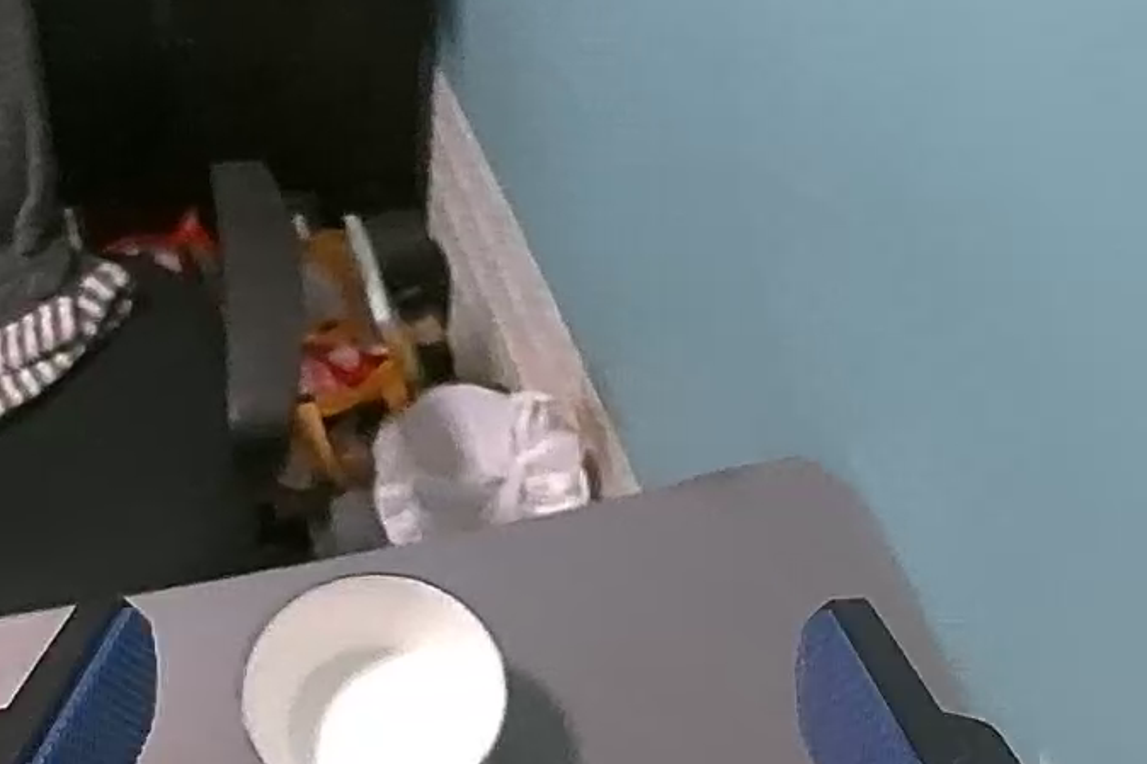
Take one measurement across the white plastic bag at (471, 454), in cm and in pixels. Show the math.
True size ≈ 19.5 cm
Opposite edges: (374, 475), (574, 433)
Size in the image = √((574 − 374)² + (475 − 433)²) = 204 px
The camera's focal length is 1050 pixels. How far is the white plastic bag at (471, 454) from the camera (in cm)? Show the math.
Depth = focal length × true size / size in the image = 1050 × 19.5 / 204 = 100.4 cm
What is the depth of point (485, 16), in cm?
102.2
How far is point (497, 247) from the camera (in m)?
1.163
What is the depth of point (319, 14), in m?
1.120
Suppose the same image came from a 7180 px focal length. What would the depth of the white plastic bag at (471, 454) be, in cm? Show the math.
Depth = focal length × true size / size in the image = 7180 × 19.5 / 204 = 686.3 cm
